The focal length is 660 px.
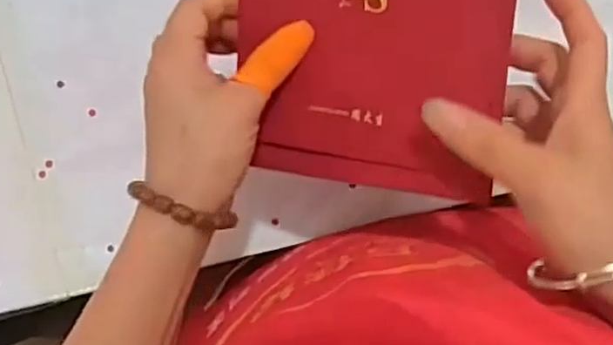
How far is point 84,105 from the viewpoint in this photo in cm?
48.2

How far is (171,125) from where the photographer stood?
1.030 ft

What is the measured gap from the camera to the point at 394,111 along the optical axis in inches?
12.27

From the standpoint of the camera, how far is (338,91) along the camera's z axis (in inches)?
12.80

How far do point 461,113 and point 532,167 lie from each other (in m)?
0.037

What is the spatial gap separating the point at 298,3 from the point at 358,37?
38 millimetres

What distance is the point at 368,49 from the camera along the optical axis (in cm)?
31.4

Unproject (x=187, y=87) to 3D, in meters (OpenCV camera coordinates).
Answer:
(-0.055, -0.041, 0.316)

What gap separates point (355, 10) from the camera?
31.5cm

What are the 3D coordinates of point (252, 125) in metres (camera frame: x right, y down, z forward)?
(-0.024, -0.024, 0.319)

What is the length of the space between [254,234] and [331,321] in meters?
0.208

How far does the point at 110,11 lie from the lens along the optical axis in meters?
0.474

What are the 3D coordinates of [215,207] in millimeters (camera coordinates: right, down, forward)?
(-41, 15, 315)

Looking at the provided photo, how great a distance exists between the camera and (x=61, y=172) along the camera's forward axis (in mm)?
491

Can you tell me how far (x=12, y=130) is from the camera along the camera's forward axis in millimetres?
490
